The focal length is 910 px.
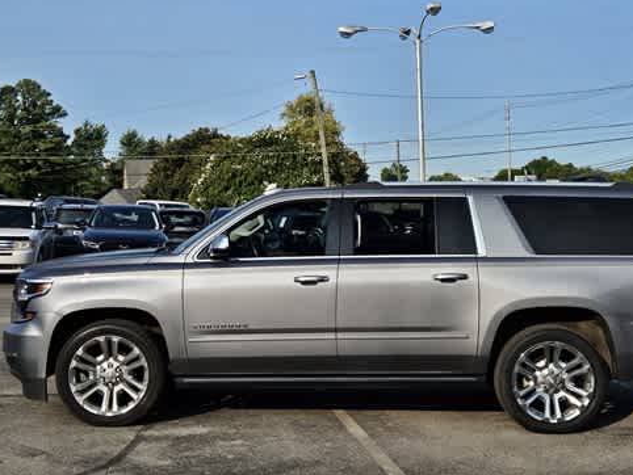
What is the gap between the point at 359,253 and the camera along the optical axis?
22.2 feet

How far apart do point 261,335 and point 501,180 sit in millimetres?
2284

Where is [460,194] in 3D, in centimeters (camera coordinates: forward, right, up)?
(689, 109, 32)

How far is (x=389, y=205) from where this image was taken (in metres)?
6.86

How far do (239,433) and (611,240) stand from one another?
3.11 meters

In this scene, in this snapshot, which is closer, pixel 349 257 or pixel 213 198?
pixel 349 257

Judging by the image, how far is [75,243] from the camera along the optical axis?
2034 cm

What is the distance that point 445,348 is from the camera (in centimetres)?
664

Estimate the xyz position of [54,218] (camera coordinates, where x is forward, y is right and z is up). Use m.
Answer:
(22.74, -6.44, 0.47)

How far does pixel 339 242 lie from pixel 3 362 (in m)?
4.69

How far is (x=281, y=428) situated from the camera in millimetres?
6850

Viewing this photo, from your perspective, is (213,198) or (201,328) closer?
(201,328)

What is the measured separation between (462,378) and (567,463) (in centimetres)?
107

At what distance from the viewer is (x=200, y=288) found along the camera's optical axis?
22.1ft

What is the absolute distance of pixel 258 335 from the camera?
21.9ft

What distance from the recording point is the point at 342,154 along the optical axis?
2936 inches

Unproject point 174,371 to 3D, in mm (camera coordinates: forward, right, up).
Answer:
(6821, -1054, -997)

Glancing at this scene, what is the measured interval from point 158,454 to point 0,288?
13810 millimetres

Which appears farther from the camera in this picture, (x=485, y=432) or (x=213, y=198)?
(x=213, y=198)

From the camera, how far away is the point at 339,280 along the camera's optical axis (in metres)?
6.66

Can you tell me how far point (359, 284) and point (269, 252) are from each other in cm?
73
